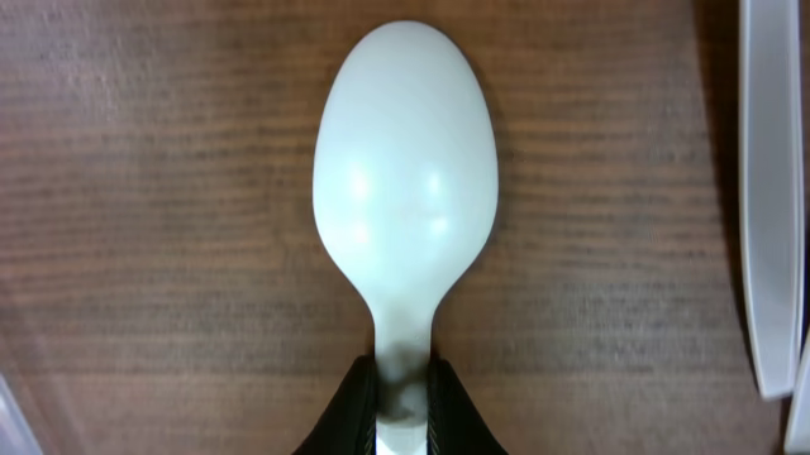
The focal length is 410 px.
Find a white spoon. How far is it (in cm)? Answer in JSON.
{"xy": [406, 162], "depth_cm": 7.2}
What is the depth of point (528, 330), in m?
0.094
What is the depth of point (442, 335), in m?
0.095
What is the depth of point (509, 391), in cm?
10.0
